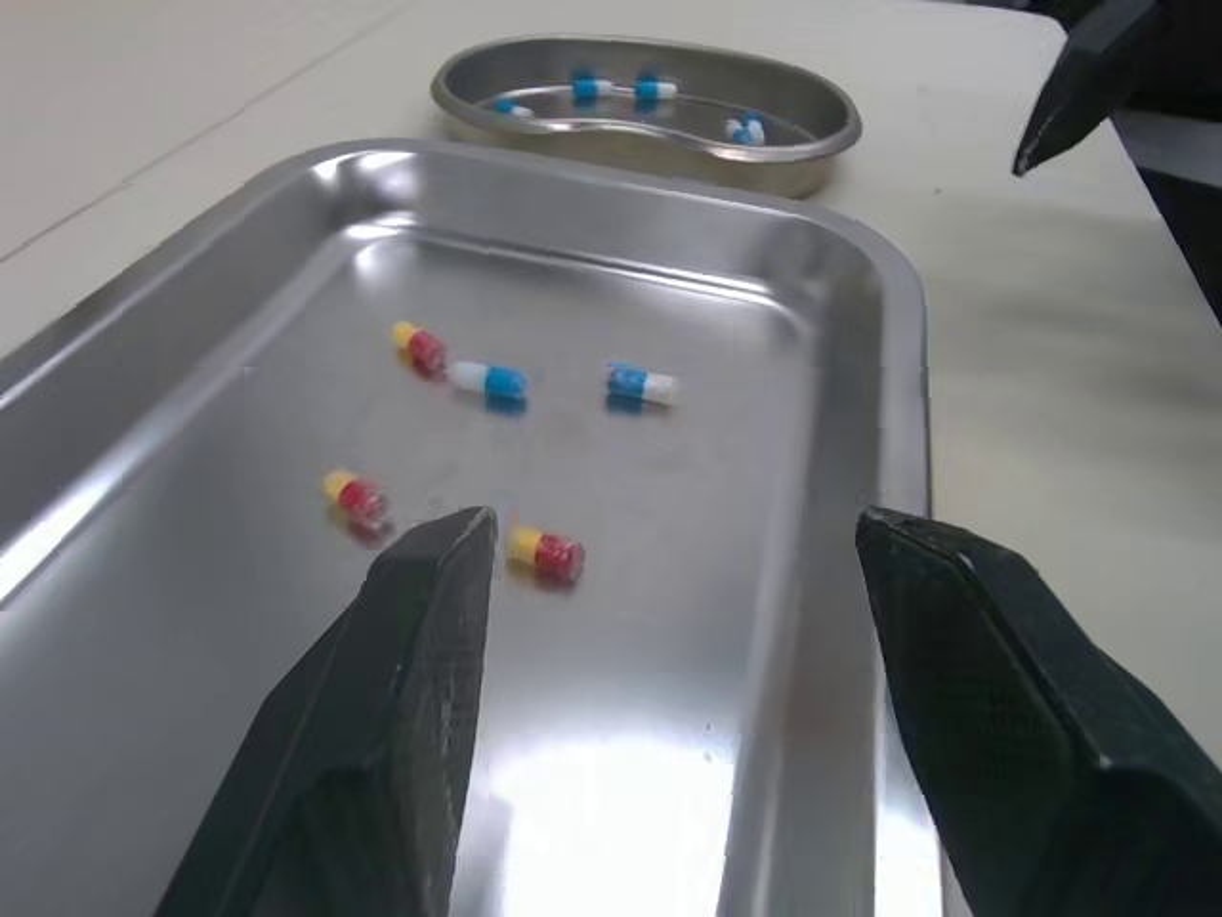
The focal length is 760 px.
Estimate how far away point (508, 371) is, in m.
0.210
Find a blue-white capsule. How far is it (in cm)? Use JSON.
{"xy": [472, 377], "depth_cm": 21.0}
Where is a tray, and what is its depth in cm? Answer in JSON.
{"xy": [812, 123], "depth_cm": 33.4}
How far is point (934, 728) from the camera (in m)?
0.079
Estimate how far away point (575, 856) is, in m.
0.128
